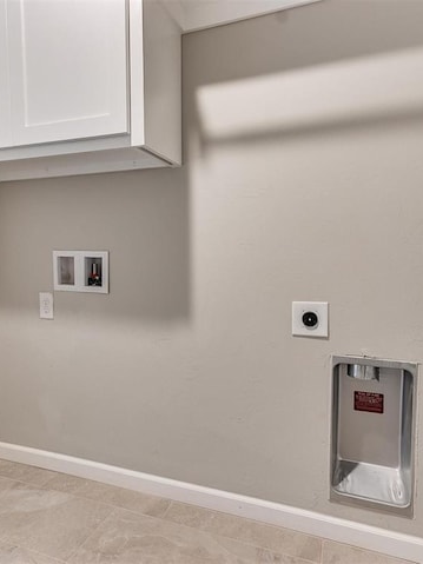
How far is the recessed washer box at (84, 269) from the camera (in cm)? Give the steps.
Endpoints: (53, 272), (109, 272)
True size ≈ 24.8 cm
Apparent size = 109 - 53 = 56 px
Focal length ≈ 410 px
Depth = focal length · true size / apparent size = 410 · 24.8 / 56 = 181.6 cm
